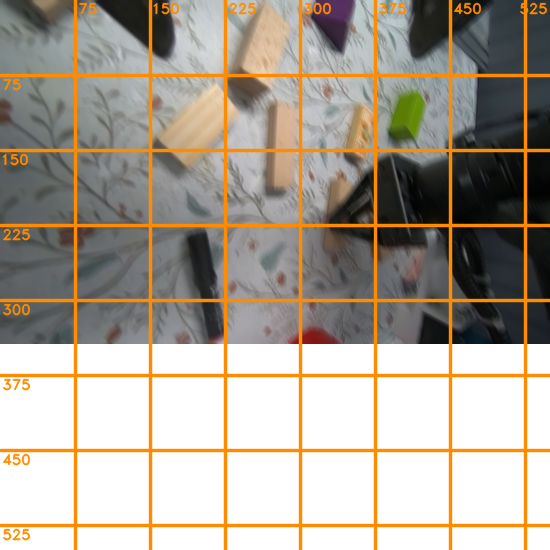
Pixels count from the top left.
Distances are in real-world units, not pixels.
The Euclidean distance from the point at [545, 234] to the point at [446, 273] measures 7.7 cm.
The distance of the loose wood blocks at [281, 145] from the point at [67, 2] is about 16.1 cm.
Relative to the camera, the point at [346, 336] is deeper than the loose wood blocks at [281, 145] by 7.0 cm.
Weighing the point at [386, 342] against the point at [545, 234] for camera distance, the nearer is the point at [545, 234].
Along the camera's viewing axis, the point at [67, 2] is 15.0 cm out.
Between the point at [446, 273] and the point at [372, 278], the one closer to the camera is the point at [446, 273].
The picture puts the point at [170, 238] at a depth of 18.3 cm.
